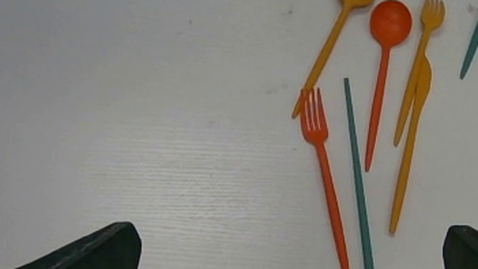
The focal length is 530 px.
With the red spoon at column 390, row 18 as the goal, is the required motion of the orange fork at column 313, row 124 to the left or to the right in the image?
right
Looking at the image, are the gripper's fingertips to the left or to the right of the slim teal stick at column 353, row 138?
left
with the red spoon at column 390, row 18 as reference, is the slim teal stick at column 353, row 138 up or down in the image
down
